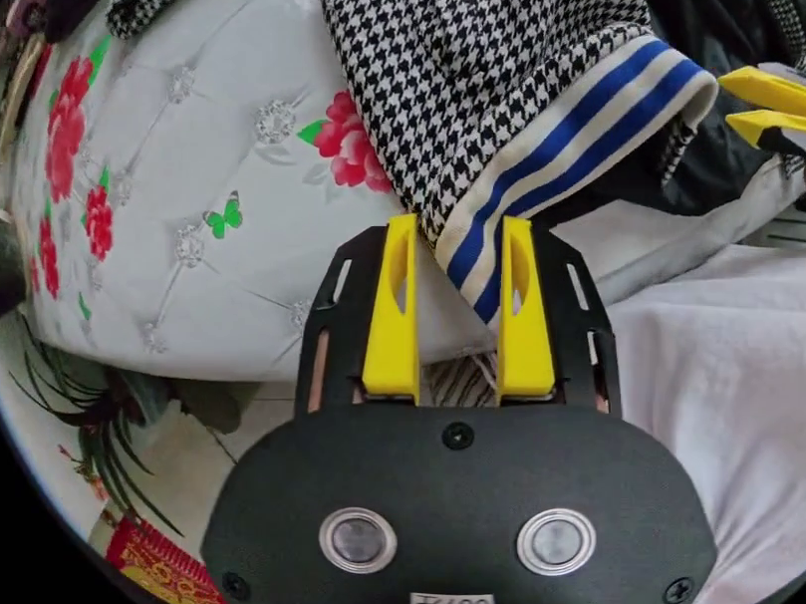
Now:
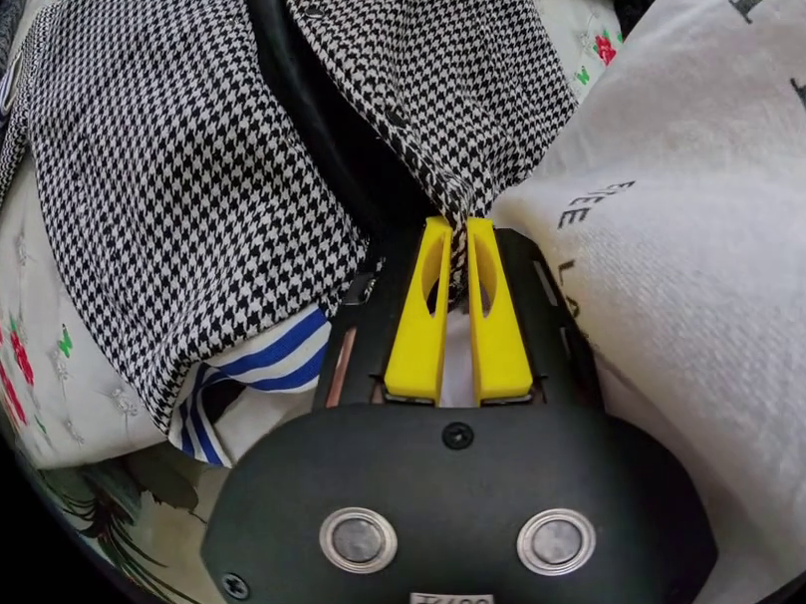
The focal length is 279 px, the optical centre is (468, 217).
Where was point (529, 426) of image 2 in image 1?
on the gripper
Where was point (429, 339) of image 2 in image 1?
moved
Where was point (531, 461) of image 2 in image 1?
on the gripper
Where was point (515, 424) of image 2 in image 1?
on the gripper
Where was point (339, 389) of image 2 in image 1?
on the gripper
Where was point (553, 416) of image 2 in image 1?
on the gripper
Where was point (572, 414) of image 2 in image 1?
on the gripper
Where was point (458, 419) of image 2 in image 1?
on the gripper
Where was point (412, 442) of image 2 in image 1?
on the gripper
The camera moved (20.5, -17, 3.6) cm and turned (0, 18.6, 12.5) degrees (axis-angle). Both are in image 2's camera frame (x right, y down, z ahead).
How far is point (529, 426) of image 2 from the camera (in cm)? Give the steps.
In image 1: it moves with the camera, so can't triangulate
Depth: about 4.7 cm
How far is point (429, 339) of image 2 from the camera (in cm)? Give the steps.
In image 1: it moved, so can't triangulate
Depth: about 7.2 cm
